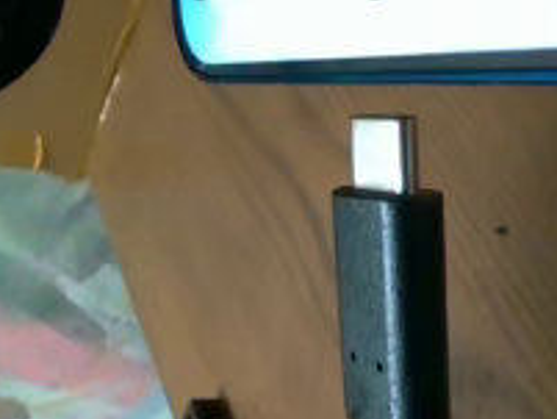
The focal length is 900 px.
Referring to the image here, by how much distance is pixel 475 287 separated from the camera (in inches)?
15.64

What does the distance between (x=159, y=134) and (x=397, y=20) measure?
2.192ft

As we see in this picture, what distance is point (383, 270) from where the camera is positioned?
85 millimetres

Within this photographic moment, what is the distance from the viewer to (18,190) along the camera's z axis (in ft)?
2.911

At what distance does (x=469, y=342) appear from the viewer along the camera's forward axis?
396 mm

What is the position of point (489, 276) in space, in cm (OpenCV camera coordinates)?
(9.4, 2.9, 39.1)

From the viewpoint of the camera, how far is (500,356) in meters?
0.378

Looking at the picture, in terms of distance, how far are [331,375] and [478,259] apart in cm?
12.7

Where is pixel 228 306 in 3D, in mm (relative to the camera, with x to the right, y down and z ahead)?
(-30, 63, 594)

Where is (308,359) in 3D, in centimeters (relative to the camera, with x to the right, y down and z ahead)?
(1.9, 8.4, 50.5)

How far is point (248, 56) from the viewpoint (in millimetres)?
91

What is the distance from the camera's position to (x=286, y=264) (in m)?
0.538

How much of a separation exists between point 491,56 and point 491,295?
33.7cm

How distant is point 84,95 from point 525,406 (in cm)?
58.1

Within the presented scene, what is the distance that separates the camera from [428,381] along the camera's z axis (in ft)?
0.278

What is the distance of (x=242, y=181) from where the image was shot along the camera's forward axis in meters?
0.600
